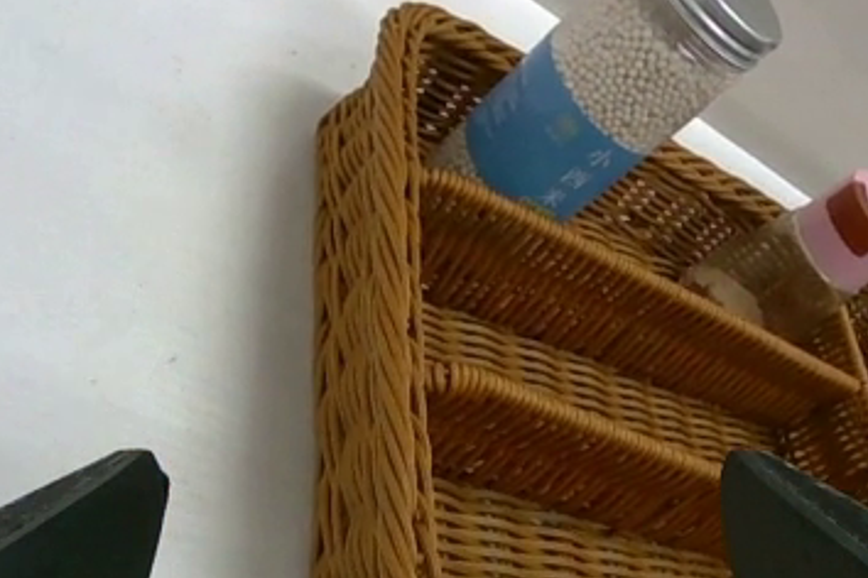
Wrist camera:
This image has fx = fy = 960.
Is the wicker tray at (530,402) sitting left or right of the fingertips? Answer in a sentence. The wicker tray at (530,402) is positioned to the gripper's right.
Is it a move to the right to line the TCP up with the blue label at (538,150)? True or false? true
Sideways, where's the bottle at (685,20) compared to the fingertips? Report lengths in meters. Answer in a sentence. Taken left-right from the claw, the bottle at (685,20) is located 0.076 meters to the right.
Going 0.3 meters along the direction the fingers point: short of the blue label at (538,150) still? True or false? false
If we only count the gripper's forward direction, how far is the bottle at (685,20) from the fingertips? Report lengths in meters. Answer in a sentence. To be level with the bottle at (685,20), the gripper must still advance 0.202 meters.
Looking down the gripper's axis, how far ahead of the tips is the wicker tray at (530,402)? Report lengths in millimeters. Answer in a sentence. Along the gripper's pointing direction, the wicker tray at (530,402) lies ahead of the fingertips by 97 millimeters.
